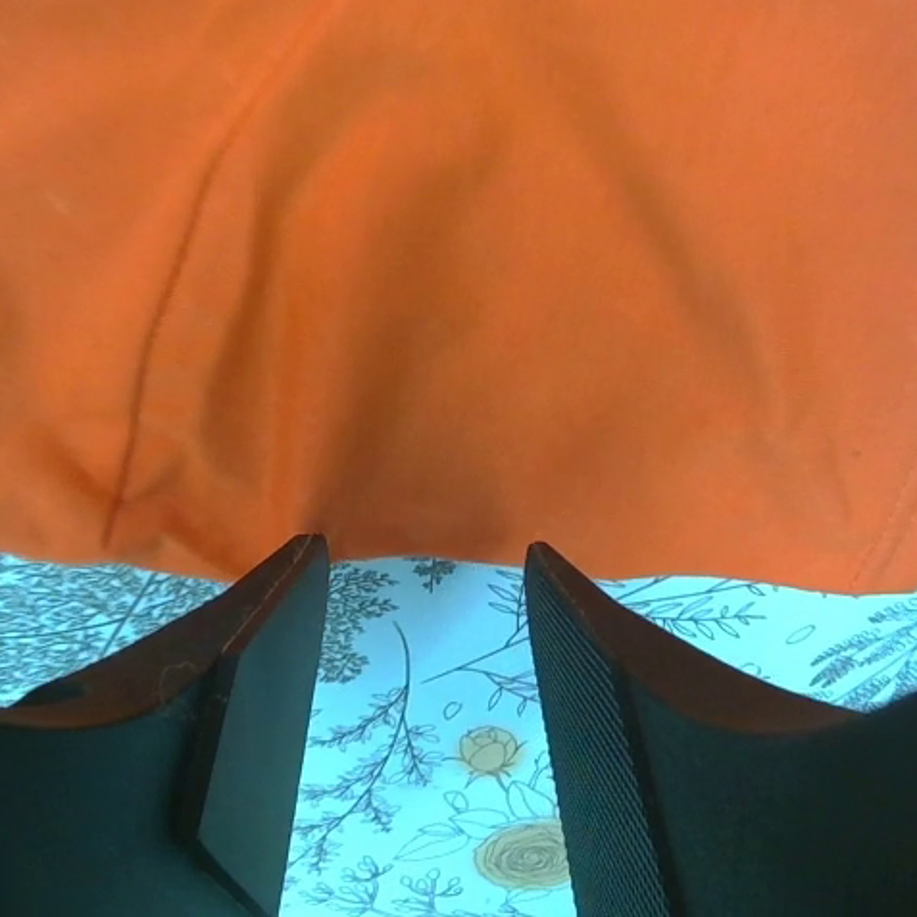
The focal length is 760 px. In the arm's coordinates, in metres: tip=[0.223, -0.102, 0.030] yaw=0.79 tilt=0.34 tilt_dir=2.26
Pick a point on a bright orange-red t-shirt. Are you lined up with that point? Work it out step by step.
Bright orange-red t-shirt: at (658, 283)
Where the gripper would land: (418, 502)
Offset right in the image: about 0.045 m
Offset up in the image: about 0.050 m
Image right, in the arm's axes = (cos(yaw), sin(yaw)) = (cos(0.79), sin(0.79)) = (0.704, 0.710)
Image up, in the arm's axes = (-sin(yaw), cos(yaw)) = (-0.710, 0.704)
Move = offset right * image right + offset up * image up = 0.045 * (0.704, 0.710) + 0.050 * (-0.710, 0.704) = (-0.004, 0.067) m
Target = tip + move = (0.223, -0.102) + (-0.004, 0.067) = (0.219, -0.035) m
Length of the move = sqrt((-0.004)^2 + 0.067^2) = 0.067 m
Lined up (within 0.02 m)? 0.067 >= 0.02, so no
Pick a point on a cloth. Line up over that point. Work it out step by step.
Cloth: at (427, 802)
Where the gripper would land: (418, 502)
Offset right in the image: about 0.002 m
Offset up in the image: about -0.109 m
Image right, in the arm's axes = (cos(yaw), sin(yaw)) = (cos(0.79), sin(0.79)) = (0.704, 0.710)
Image up, in the arm's axes = (-sin(yaw), cos(yaw)) = (-0.710, 0.704)
Move = offset right * image right + offset up * image up = 0.002 * (0.704, 0.710) + (-0.109) * (-0.710, 0.704) = (0.079, -0.075) m
Target = tip + move = (0.223, -0.102) + (0.079, -0.075) = (0.302, -0.177) m
Length of the move = sqrt(0.079^2 + (-0.075)^2) = 0.109 m
Lined up to begin with (within 0.02 m)? 0.109 >= 0.02, so no
